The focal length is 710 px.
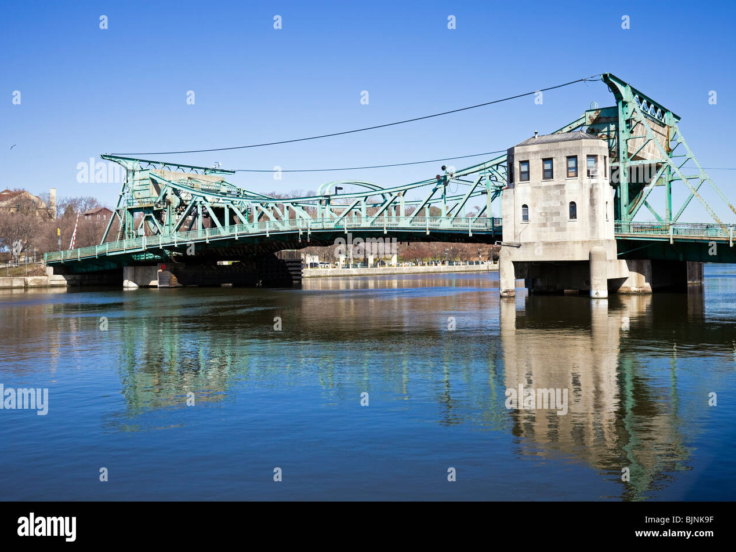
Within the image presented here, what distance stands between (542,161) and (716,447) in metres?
45.2

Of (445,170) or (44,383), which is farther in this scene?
(445,170)

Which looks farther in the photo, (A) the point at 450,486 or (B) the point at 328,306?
(B) the point at 328,306

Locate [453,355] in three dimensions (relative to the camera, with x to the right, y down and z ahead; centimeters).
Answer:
(320, 297, 2657)

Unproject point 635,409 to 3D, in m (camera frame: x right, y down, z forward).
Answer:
(6.29, 3.15, 16.80)

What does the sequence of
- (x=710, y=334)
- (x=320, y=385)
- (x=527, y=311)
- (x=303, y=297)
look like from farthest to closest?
(x=303, y=297), (x=527, y=311), (x=710, y=334), (x=320, y=385)

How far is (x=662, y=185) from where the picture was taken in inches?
2538

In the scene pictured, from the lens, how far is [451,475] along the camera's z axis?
12.1 m

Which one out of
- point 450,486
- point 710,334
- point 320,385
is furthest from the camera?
point 710,334

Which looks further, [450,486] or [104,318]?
[104,318]

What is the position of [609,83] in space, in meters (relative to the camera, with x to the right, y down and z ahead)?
(19.81, -15.80, 58.48)

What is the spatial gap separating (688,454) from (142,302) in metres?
60.4

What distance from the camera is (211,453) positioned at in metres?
13.7

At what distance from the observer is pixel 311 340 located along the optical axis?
32.9 meters

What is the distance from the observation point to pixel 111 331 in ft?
129

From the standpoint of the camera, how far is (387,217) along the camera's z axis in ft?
258

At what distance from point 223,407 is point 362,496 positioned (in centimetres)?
762

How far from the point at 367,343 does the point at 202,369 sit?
8.69m

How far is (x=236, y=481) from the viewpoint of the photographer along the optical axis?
12.1 metres

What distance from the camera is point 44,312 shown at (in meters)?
55.0

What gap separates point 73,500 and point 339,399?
833cm

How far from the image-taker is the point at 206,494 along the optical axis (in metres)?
11.4

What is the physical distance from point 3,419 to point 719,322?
34822 mm
